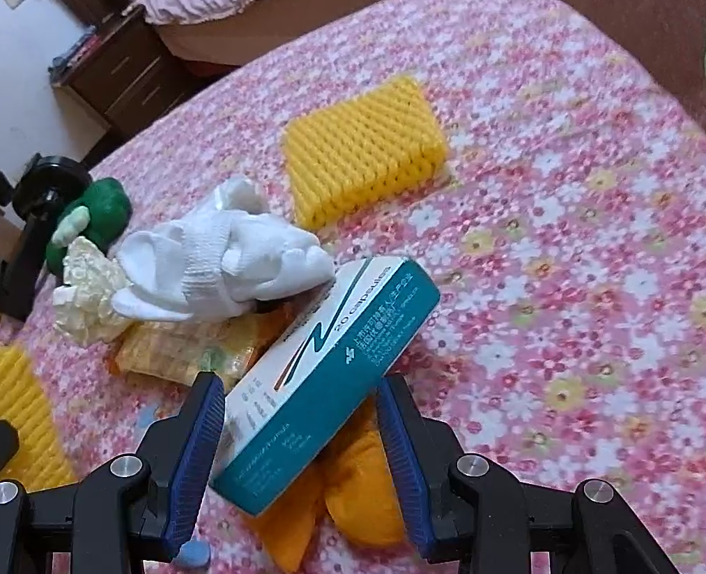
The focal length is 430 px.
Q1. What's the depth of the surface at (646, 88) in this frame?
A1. 16.0 centimetres.

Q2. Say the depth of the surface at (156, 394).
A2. 19.4 centimetres.

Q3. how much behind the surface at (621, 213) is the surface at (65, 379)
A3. 9.0 centimetres.

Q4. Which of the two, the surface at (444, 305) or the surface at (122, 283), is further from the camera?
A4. The surface at (122, 283).

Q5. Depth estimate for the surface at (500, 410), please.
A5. 13.2 centimetres.

